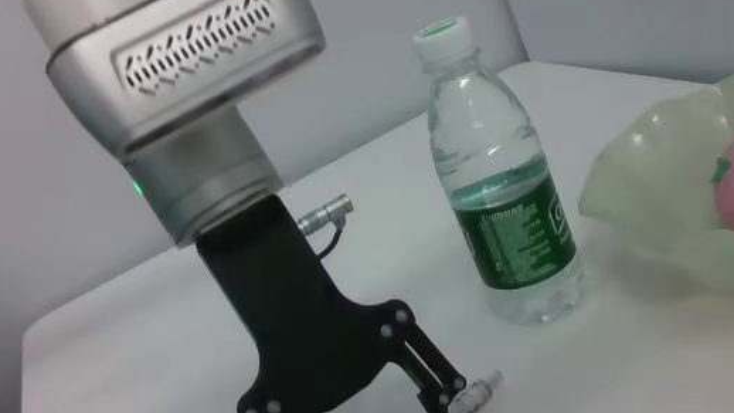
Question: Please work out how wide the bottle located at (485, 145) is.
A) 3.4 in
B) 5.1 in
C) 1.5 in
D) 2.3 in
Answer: D

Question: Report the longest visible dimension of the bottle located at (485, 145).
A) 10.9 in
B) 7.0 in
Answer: B

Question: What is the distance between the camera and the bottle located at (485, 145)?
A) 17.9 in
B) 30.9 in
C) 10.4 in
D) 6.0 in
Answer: A

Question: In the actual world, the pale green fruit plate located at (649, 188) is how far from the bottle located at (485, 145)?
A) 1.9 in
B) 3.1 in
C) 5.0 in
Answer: C

